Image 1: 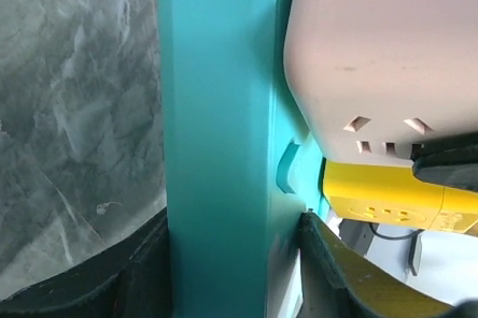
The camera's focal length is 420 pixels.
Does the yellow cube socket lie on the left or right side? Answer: Right.
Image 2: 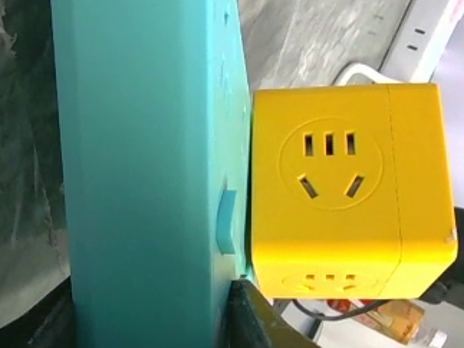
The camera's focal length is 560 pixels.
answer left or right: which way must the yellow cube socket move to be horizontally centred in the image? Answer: Left.
